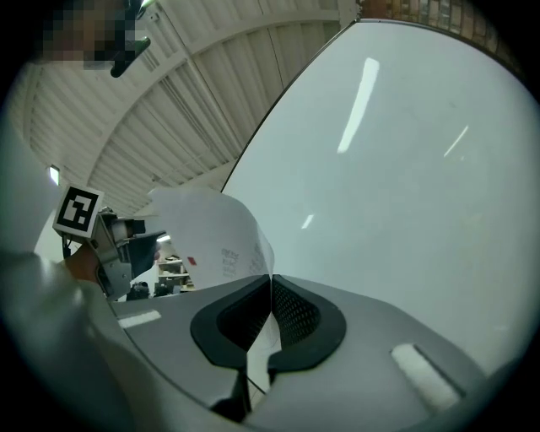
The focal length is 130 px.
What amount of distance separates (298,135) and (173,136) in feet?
5.918

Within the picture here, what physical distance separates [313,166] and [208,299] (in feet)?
0.702

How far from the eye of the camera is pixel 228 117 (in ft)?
4.079

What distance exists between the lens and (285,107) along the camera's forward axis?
28.3 centimetres

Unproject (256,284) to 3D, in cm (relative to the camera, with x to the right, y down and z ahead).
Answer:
(-1.0, 5.3, 8.7)

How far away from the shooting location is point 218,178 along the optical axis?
192.4 cm

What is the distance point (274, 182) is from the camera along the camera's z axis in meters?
0.282

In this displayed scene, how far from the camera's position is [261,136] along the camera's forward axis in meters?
0.375

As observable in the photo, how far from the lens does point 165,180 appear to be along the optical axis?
1798 millimetres

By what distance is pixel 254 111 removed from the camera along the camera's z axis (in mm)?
1244

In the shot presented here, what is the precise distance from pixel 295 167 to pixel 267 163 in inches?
4.49

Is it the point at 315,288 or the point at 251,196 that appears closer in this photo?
the point at 315,288

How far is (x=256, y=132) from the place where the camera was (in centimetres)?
40.4

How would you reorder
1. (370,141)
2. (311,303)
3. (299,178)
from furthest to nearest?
1. (299,178)
2. (370,141)
3. (311,303)

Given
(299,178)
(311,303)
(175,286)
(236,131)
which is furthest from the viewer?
(175,286)

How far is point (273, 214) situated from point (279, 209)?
0.070 ft

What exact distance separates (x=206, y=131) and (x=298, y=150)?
163.8 centimetres

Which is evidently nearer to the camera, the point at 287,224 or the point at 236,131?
the point at 287,224

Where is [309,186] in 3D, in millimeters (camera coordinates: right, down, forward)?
(62, -45, 201)

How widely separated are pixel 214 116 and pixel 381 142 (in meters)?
1.679

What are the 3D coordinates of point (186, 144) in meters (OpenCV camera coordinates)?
(-1.120, -0.910, 1.376)

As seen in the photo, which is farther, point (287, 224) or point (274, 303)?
point (287, 224)

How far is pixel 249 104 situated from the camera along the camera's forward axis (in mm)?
1154
